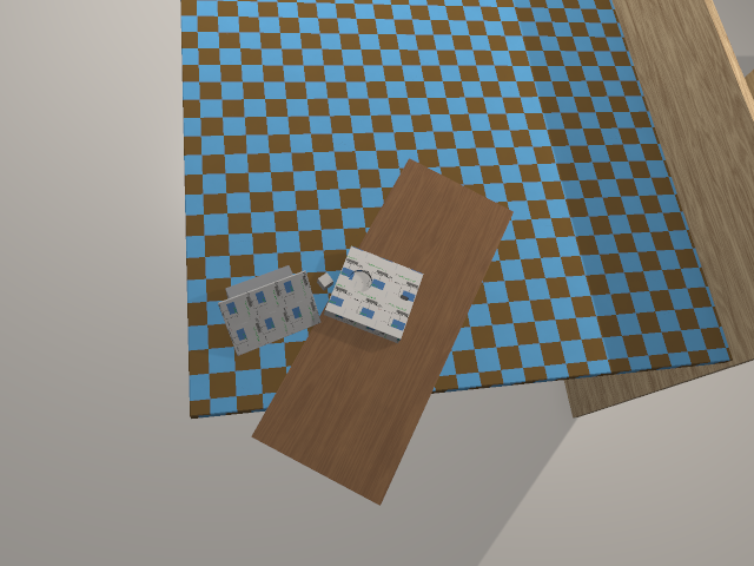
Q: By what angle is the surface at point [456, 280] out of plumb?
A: approximately 90 degrees
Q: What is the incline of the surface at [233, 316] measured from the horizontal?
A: approximately 40 degrees
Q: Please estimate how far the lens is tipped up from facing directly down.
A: approximately 23 degrees
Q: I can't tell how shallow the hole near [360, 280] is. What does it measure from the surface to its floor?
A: approximately 9 mm
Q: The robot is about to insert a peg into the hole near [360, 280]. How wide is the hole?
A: approximately 47 mm
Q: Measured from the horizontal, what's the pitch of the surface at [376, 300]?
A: approximately 0 degrees
